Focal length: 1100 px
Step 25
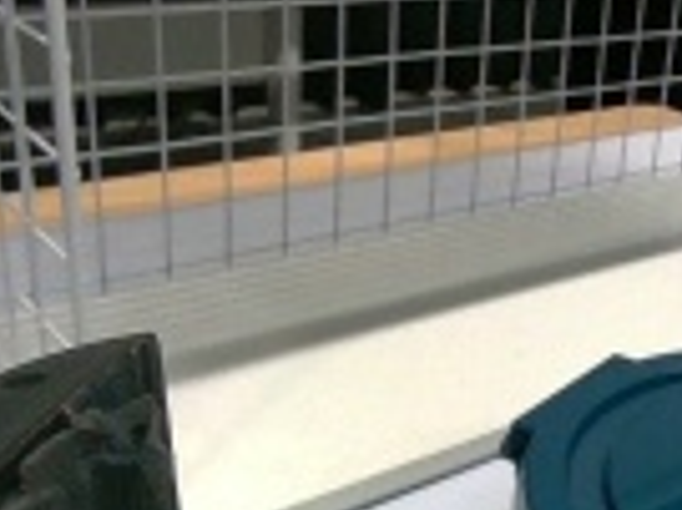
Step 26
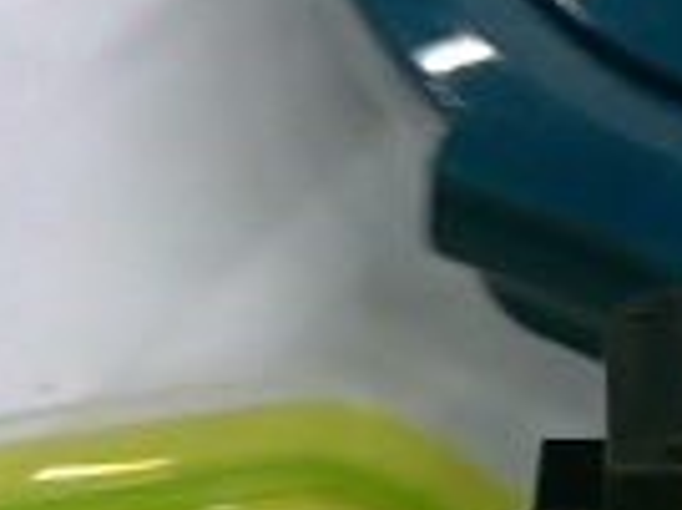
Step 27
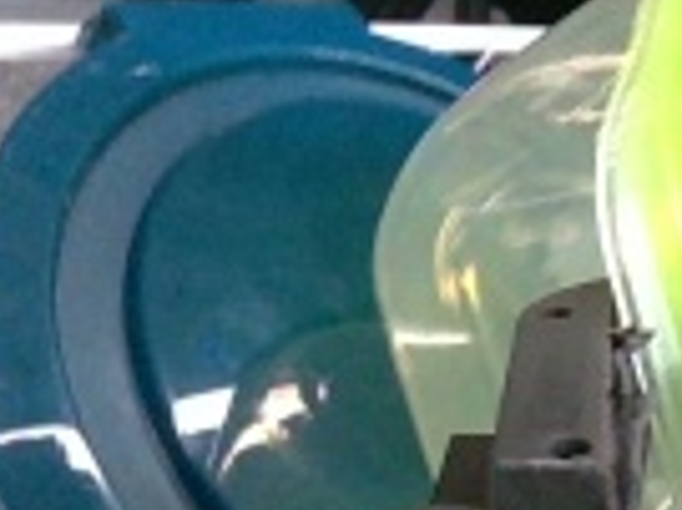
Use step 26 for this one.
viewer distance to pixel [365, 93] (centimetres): 21
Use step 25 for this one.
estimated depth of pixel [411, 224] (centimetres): 55
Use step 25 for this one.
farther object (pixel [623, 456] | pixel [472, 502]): pixel [472, 502]
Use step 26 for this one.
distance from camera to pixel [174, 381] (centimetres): 19
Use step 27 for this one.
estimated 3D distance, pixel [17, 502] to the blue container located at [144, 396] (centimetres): 2
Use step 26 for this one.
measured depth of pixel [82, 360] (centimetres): 19
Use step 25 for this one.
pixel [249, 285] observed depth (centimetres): 46
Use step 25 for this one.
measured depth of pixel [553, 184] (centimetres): 59
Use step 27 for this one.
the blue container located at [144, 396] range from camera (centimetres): 15
